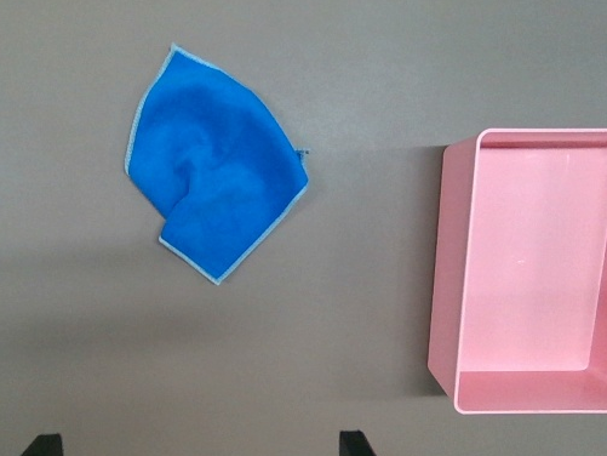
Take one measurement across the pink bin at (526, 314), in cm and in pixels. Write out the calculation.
Physical size: about 32.6 cm
Opposite edges: (523, 130), (523, 411)
Apparent size = 411 - 130 = 281 px
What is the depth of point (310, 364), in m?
0.64
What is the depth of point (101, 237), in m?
0.61
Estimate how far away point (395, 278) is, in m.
0.61
